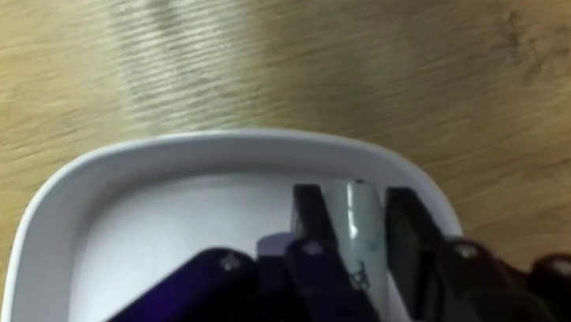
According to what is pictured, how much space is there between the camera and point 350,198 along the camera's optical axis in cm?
16.8

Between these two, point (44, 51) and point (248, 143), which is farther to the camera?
point (44, 51)

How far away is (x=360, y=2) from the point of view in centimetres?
29.5

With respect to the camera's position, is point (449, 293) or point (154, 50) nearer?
point (449, 293)

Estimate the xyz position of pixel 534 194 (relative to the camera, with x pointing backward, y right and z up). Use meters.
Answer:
(-0.289, 0.119, -0.016)

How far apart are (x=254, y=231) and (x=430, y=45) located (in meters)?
0.126

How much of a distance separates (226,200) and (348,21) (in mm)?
108

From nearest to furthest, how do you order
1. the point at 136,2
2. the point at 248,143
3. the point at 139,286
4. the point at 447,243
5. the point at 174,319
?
1. the point at 174,319
2. the point at 447,243
3. the point at 248,143
4. the point at 139,286
5. the point at 136,2

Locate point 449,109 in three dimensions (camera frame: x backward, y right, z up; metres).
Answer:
(-0.292, 0.079, 0.025)

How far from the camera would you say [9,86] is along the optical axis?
280 millimetres

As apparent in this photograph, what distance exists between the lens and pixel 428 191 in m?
0.224

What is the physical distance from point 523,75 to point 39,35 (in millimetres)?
240

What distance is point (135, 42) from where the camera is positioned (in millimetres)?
287

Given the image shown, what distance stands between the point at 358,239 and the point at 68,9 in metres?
0.204

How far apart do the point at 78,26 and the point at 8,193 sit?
9.0 cm

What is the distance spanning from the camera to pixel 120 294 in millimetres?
267

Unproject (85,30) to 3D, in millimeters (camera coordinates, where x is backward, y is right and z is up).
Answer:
(-286, -101, 65)

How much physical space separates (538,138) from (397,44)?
82 millimetres

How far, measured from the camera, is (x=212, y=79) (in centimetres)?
28.7

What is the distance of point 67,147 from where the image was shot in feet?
0.917

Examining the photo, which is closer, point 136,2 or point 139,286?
point 139,286

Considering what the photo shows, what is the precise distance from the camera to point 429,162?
28.9cm

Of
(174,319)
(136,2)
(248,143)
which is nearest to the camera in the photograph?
(174,319)
